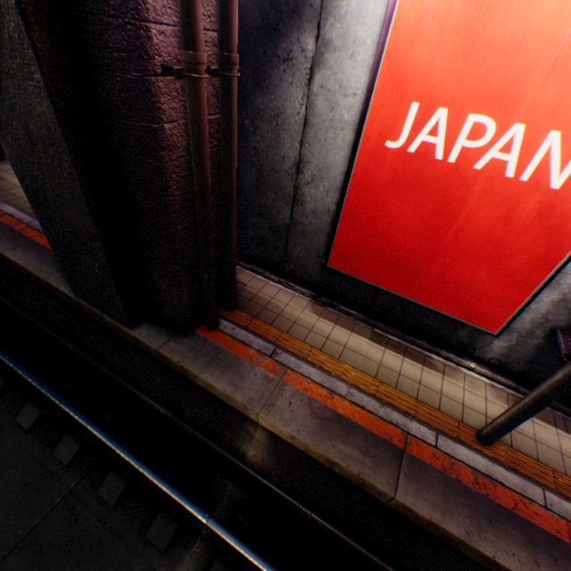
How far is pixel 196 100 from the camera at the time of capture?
9.48 feet

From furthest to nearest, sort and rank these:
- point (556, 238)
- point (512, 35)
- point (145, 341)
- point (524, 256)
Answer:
point (145, 341), point (524, 256), point (556, 238), point (512, 35)

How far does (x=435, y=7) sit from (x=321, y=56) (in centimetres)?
157

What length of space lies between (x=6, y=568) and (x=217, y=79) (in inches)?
258

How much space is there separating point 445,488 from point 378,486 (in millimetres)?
896

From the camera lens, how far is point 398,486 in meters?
3.65

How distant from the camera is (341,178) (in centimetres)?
455

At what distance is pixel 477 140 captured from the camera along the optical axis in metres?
2.98

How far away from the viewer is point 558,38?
2381mm

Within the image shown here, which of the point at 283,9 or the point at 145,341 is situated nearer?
the point at 283,9

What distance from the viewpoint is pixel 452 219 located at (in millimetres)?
3492

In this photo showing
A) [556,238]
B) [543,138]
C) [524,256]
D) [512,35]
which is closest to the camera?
[512,35]

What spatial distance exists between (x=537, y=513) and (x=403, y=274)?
3.42 metres

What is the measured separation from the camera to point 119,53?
102 inches

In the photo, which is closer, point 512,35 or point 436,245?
point 512,35

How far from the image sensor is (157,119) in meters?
2.97

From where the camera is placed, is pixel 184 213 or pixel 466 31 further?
pixel 184 213

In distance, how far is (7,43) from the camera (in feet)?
8.61

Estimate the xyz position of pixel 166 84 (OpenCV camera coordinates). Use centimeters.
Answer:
(-121, -204, 289)

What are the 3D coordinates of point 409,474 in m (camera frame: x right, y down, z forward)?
(1.63, 2.49, 3.77)

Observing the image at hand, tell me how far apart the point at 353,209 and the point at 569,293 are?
315cm

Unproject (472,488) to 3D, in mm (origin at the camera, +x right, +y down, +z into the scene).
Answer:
(2444, 2654, 3732)

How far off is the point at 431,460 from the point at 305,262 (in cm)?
379
